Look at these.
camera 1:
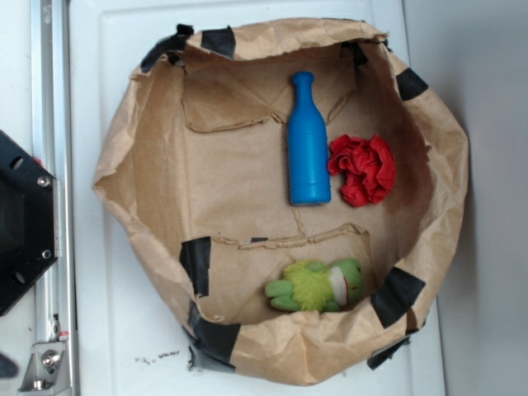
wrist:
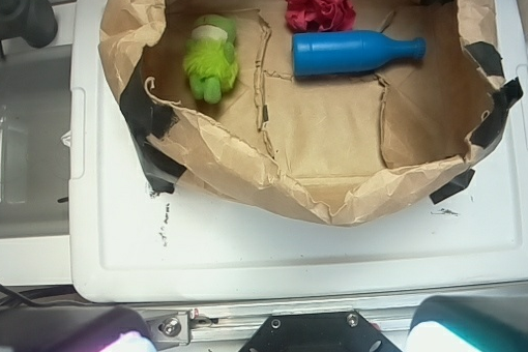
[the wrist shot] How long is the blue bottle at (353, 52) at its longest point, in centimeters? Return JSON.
{"answer_cm": 11.2}
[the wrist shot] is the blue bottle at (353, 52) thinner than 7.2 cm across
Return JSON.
{"answer": true}
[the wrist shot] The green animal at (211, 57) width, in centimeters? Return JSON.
{"answer_cm": 4.2}
